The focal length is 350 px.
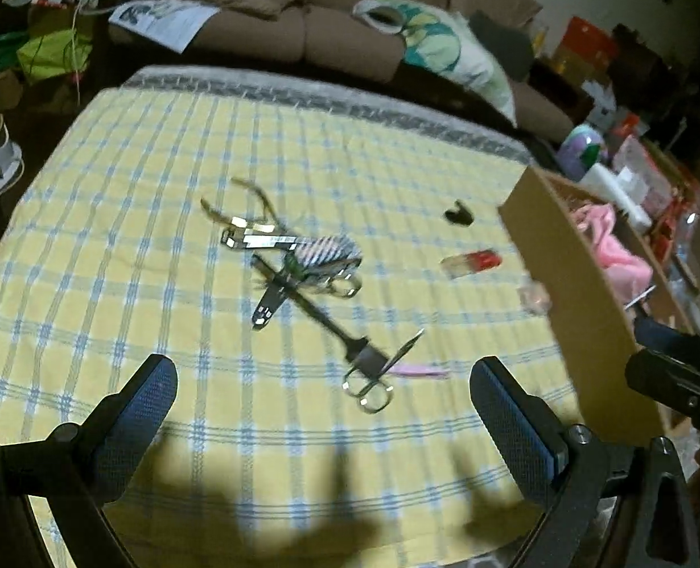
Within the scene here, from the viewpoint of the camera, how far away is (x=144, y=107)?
34.9 cm

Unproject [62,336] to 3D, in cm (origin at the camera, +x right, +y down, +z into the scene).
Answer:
(-19.1, 4.0, 17.7)

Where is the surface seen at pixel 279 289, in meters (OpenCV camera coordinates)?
(-0.053, 0.004, 0.259)

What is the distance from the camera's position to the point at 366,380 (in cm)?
24.1

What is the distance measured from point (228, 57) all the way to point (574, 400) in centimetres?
106.1

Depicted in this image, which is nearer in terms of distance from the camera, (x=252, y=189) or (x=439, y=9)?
(x=252, y=189)

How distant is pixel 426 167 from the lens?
46.0cm

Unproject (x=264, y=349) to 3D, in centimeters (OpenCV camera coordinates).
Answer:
(-5.7, 4.5, 23.1)

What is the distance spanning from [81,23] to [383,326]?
4.015ft

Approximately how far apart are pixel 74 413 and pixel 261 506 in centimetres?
12.6

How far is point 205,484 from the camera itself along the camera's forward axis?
0.544 feet

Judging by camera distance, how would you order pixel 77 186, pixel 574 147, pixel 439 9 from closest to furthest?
pixel 77 186 → pixel 574 147 → pixel 439 9

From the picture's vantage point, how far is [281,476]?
0.184 m

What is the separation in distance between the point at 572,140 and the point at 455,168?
18.27 inches

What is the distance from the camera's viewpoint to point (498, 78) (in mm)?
948

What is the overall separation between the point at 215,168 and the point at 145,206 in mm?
87

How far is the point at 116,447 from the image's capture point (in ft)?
0.213

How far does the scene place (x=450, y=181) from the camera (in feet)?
1.509

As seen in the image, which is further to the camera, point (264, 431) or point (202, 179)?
point (202, 179)

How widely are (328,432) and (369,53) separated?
103.3 cm

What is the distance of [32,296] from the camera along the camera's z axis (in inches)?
7.03

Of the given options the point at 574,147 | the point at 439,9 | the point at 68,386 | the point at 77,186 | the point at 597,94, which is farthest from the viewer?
the point at 597,94

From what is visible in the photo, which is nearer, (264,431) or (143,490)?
(143,490)
